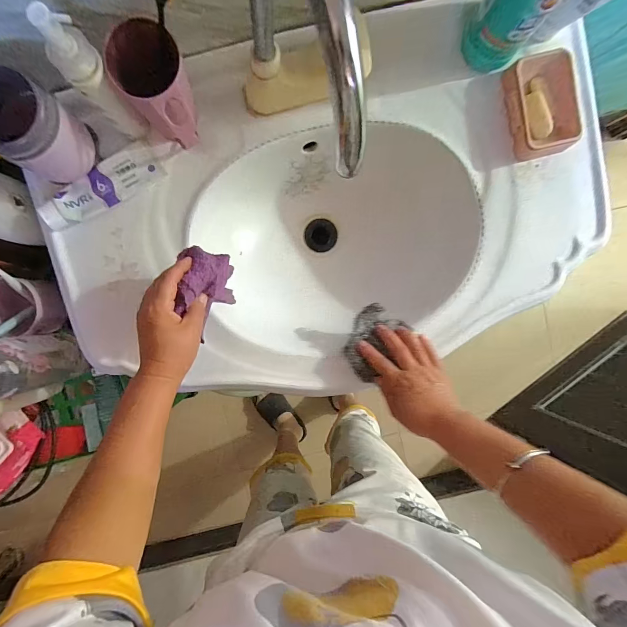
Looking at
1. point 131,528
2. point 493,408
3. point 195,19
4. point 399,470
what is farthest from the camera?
point 493,408

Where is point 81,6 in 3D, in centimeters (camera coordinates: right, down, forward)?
(-23.0, -30.1, 35.4)

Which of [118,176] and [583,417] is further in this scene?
[583,417]

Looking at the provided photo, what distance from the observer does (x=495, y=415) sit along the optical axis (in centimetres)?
116.5

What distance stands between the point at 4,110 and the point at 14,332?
0.948ft

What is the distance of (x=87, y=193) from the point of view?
467mm

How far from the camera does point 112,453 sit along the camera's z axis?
0.998 ft

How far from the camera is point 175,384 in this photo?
1.185 ft

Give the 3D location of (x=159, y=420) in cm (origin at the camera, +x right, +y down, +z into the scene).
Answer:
(-16.1, 11.2, 34.1)

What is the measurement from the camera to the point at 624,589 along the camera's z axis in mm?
229

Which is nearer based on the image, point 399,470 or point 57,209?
point 57,209

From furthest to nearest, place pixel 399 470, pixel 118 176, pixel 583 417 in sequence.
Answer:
1. pixel 583 417
2. pixel 399 470
3. pixel 118 176

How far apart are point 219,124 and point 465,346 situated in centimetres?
100.3

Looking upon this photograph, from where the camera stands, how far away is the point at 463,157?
1.674ft

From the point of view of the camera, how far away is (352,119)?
246 mm

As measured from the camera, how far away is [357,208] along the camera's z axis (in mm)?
623

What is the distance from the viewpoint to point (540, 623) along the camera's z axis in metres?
0.20

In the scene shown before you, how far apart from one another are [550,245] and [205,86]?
515 millimetres

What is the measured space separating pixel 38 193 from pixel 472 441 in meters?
0.64

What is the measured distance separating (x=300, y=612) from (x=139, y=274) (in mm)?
431

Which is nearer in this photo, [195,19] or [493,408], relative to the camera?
[195,19]

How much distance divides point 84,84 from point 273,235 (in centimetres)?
31.5

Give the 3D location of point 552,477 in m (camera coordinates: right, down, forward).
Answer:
(0.241, 0.168, 0.351)
